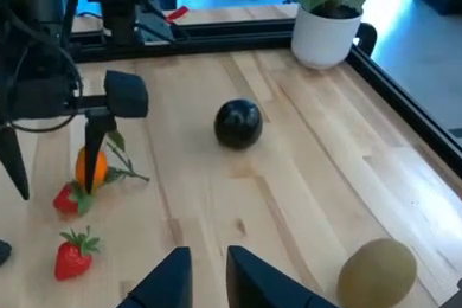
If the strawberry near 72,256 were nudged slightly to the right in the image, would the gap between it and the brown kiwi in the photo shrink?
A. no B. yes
B.
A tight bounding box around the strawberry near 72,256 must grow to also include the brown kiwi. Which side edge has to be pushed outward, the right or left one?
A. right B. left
A.
